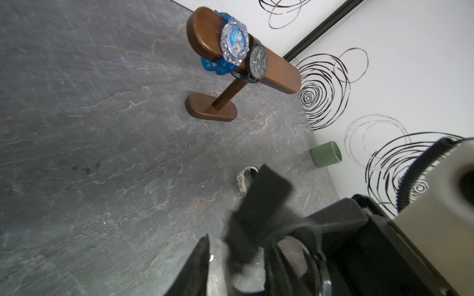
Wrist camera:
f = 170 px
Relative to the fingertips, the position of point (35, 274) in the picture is lower.
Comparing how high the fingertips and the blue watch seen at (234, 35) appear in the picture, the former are lower.
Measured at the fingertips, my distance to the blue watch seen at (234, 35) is 20 centimetres.
